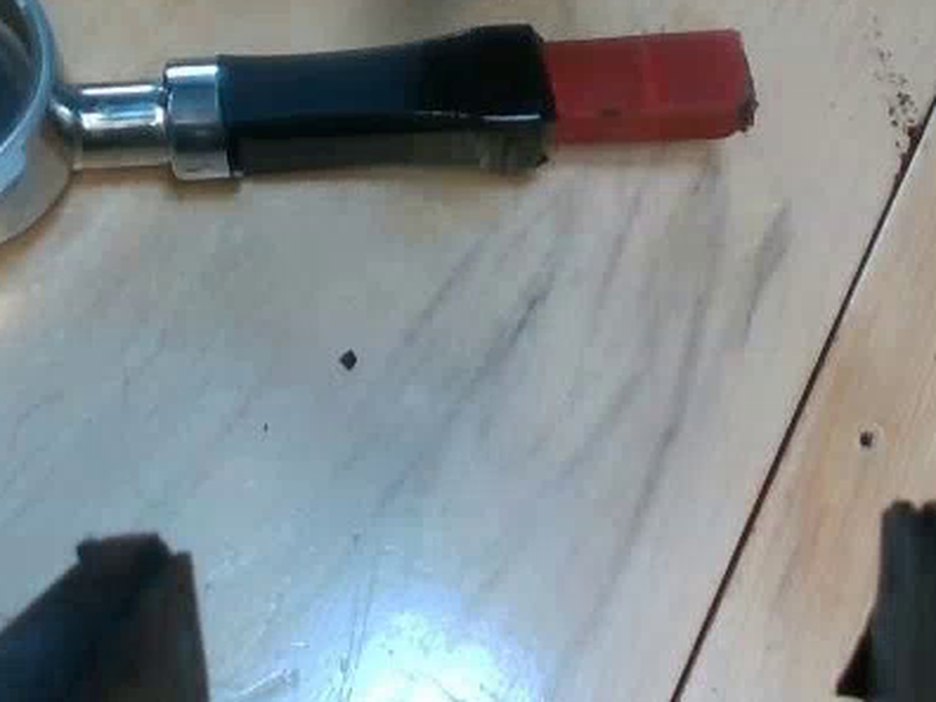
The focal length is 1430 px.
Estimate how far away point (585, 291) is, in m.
0.325
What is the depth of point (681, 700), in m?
0.292
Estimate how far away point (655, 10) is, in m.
0.358
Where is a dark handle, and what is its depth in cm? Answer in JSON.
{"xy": [457, 100], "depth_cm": 30.9}
